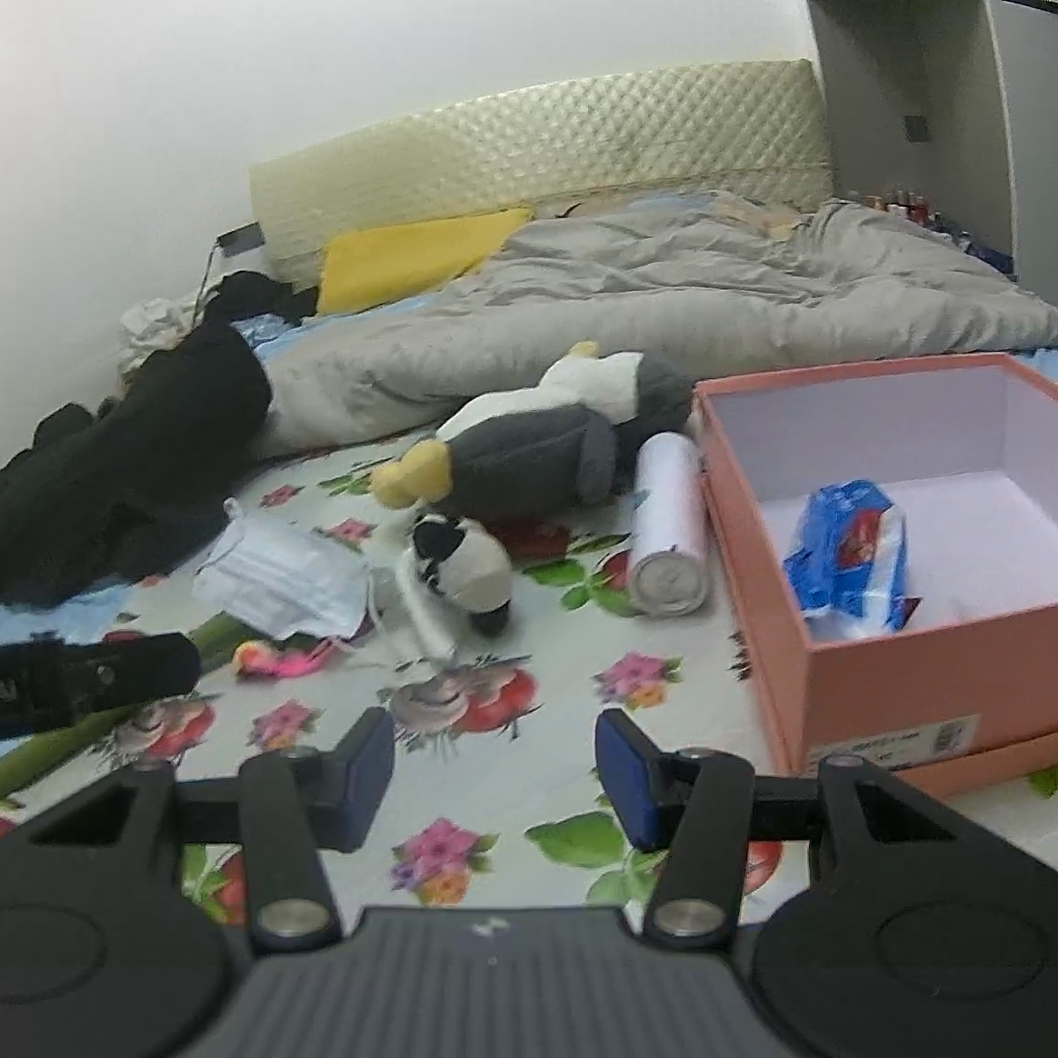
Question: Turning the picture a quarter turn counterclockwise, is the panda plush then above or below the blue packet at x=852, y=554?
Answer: Below.

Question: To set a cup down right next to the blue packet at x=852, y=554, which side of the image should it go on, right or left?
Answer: Right.

